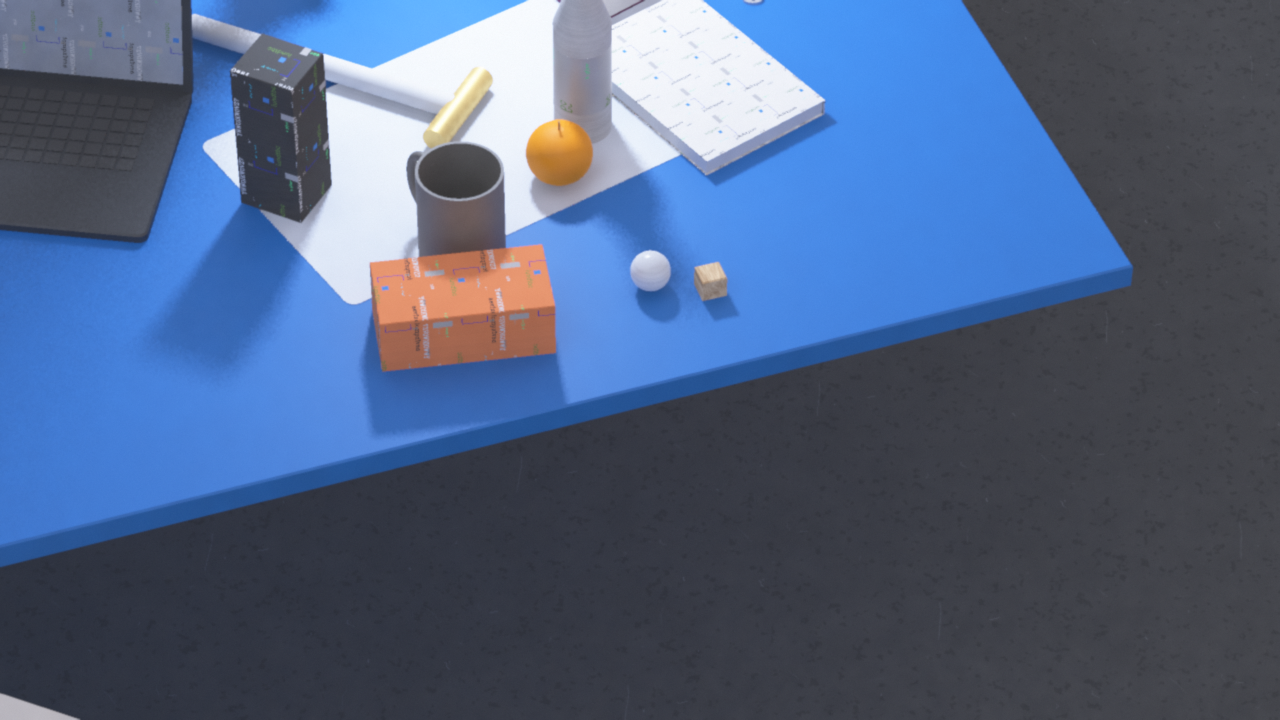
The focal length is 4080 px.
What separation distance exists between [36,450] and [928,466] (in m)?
1.347

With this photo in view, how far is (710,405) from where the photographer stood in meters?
4.917

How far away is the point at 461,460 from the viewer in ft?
15.909

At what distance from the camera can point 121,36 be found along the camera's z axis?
418.5 centimetres

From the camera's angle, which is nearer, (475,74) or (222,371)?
(222,371)

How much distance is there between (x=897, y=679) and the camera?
181.40 inches

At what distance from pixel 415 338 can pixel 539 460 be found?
954 millimetres

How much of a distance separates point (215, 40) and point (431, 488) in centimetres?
76.2

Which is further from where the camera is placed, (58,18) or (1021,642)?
(1021,642)

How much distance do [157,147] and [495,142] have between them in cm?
34.4

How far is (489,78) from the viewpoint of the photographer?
4.215 m

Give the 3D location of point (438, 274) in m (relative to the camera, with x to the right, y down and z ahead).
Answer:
(-0.195, -0.083, 3.940)

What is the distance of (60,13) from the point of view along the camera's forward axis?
164.58 inches

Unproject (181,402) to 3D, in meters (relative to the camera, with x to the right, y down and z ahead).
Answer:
(-0.439, 0.041, 3.905)

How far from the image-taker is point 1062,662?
462.7 centimetres

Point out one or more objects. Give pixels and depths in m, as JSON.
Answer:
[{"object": "mug", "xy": [458, 198], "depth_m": 4.056}, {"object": "box", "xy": [281, 127], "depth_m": 4.003}]

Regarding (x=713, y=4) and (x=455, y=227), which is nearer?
(x=455, y=227)

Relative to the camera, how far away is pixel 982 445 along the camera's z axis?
4.871 m
